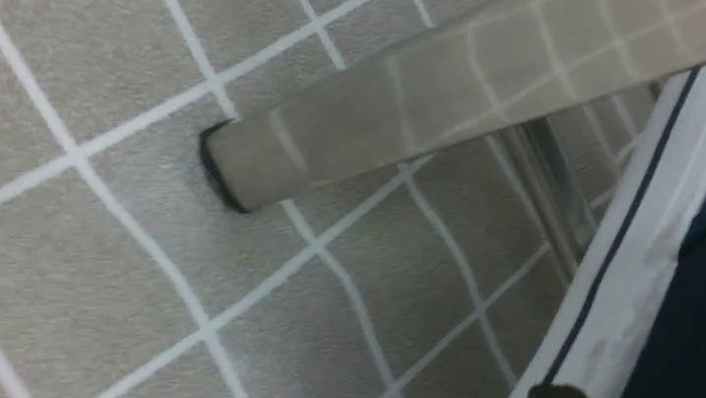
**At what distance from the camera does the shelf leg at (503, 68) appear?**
~0.139 metres

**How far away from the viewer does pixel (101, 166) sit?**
~0.198 metres

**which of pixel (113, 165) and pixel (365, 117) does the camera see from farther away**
Pixel (113, 165)

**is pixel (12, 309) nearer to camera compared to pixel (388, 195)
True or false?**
True

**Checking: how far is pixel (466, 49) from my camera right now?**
~0.142 metres

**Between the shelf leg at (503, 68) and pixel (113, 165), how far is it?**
~0.098 metres

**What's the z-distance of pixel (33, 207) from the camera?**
~0.187 metres

